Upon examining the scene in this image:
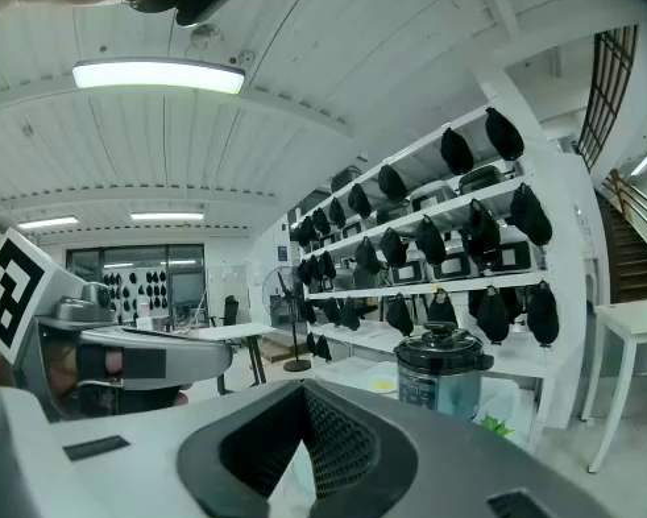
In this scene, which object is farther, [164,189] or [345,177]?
[164,189]

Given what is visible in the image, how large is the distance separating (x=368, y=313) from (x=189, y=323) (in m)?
4.019

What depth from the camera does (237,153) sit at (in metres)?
2.306

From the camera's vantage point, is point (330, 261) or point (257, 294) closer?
point (330, 261)

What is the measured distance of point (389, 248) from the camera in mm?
1193

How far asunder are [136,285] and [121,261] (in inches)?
27.17

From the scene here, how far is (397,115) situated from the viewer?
6.392ft

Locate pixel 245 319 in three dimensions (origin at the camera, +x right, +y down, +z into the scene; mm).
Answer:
(-1775, 1378, 4189)

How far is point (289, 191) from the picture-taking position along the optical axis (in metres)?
3.508

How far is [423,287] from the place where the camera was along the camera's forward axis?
1097 mm

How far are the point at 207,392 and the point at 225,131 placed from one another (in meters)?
2.950

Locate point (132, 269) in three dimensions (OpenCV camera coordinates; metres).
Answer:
(-4.437, 0.126, 3.447)

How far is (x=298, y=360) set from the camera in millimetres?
2637

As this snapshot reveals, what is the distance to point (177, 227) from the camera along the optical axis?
405.9 cm

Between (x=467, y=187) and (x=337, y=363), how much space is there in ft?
6.842

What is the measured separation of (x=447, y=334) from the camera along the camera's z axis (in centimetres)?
50.3

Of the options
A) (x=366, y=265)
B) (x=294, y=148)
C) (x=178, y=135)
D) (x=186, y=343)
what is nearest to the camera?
(x=186, y=343)

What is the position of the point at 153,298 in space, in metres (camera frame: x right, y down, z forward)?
(-3.956, 0.841, 3.620)

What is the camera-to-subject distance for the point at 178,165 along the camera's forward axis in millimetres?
2160

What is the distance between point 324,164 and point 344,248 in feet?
5.611

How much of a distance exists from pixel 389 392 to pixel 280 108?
2230 millimetres

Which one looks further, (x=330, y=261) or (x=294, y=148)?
(x=294, y=148)

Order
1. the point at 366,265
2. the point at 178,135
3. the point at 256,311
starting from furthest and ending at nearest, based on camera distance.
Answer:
the point at 256,311 > the point at 178,135 > the point at 366,265
